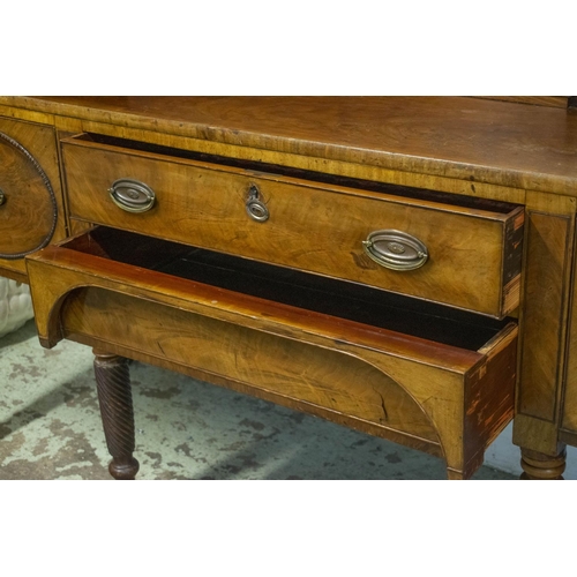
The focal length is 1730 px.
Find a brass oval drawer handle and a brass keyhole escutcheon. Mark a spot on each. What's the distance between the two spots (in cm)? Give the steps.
Brass oval drawer handle: pixel (395, 249), depth ≈ 221.0 cm
Brass keyhole escutcheon: pixel (256, 205), depth ≈ 231.4 cm
Gap in the image plane ≈ 18.9 cm
Depth gap = 231.4 − 221.0 = 10.4 cm
Total distance = √(gap in the image plane² + depth gap²) = √(18.9² + 10.4²) = 21.6 cm
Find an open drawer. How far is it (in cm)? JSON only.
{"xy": [286, 338], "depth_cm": 229.2}
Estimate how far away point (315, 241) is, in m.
2.279
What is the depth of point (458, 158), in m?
2.198
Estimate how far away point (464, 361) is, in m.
2.128
